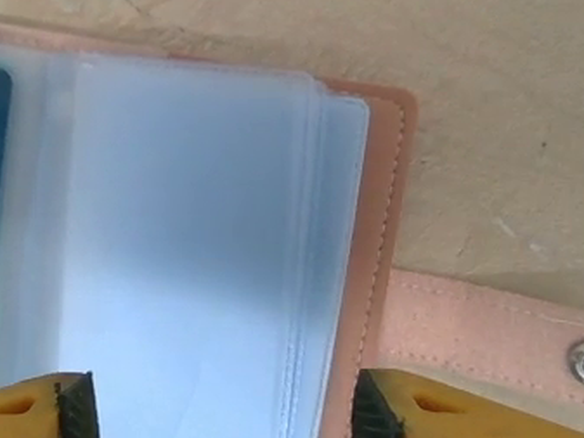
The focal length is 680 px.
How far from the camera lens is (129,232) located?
0.15 m

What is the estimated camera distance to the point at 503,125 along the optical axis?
0.16m

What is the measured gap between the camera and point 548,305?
169 millimetres

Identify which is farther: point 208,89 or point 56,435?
point 208,89

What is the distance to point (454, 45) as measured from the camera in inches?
6.28

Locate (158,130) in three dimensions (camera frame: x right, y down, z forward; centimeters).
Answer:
(-3.0, -2.0, 15.1)

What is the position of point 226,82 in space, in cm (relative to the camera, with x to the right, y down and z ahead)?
(-1.5, -3.1, 15.1)

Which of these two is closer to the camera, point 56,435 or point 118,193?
point 56,435

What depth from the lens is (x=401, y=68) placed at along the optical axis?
0.16 meters

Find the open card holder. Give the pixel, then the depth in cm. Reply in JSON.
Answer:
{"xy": [193, 267], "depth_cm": 15.5}

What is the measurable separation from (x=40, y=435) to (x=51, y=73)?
0.10 meters

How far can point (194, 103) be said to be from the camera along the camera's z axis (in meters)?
0.15

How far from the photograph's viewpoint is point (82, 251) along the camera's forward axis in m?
0.15

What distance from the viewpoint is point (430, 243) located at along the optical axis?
0.543ft

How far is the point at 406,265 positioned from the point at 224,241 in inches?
1.73

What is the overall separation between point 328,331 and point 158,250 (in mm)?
42

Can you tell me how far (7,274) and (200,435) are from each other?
58 millimetres
